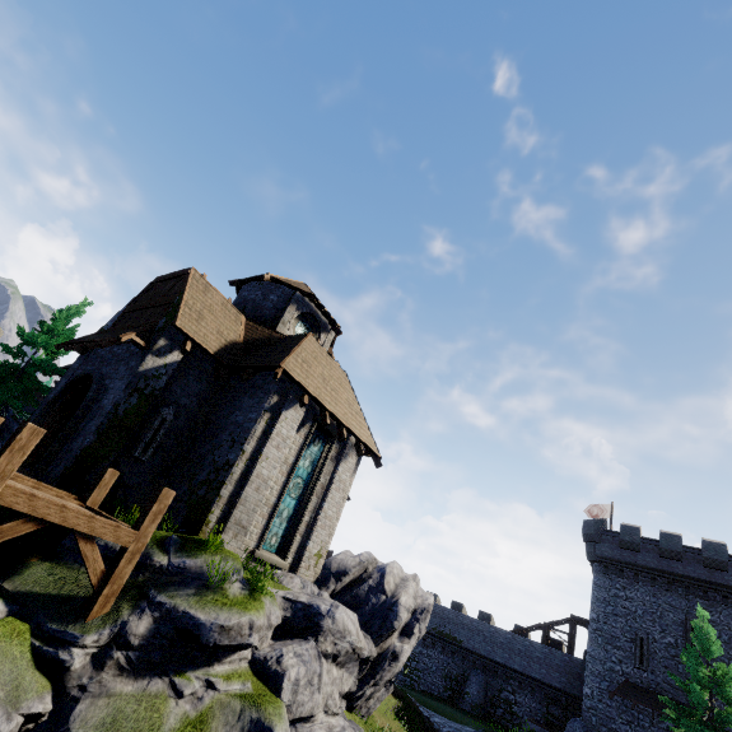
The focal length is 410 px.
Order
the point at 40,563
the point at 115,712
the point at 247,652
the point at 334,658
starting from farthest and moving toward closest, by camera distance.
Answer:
the point at 334,658 > the point at 247,652 > the point at 40,563 > the point at 115,712

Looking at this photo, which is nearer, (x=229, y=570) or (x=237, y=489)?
(x=229, y=570)

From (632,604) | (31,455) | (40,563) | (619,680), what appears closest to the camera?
(40,563)

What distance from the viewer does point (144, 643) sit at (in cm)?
806

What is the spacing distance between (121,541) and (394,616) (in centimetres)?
1077

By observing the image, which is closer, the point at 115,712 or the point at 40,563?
the point at 115,712

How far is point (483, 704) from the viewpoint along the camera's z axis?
33971mm

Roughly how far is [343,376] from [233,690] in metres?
12.2

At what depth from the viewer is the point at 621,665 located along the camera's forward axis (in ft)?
95.7

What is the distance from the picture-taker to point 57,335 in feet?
74.7

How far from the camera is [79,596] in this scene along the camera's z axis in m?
8.24

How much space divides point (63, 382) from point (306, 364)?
991 centimetres

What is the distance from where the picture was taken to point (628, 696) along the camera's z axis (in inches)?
1090

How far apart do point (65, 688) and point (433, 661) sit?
39410 mm

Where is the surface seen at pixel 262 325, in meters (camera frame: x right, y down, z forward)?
(-4.73, -1.79, 18.37)

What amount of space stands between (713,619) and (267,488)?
33771 mm

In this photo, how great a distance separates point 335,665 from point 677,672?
28942mm

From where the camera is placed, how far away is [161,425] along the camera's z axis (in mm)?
13603

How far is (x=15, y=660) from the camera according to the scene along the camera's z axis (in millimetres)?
6837

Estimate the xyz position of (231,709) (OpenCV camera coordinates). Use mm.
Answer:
(-2876, 7296, 8412)

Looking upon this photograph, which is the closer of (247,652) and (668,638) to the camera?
(247,652)

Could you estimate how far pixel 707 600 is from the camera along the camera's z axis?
28979 millimetres

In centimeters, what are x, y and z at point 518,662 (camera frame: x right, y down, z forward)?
(1284, 2523, 3446)
